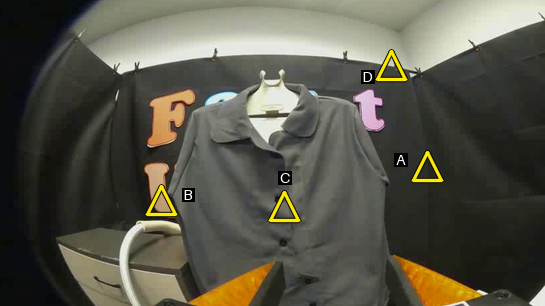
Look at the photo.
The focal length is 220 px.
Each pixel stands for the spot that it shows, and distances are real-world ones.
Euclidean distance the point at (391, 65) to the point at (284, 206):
1.505 m
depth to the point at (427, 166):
1.064 m
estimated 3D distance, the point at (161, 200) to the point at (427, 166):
1.538 m
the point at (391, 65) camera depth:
1.318 m
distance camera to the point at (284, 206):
0.405 m
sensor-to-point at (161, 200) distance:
1.031 m
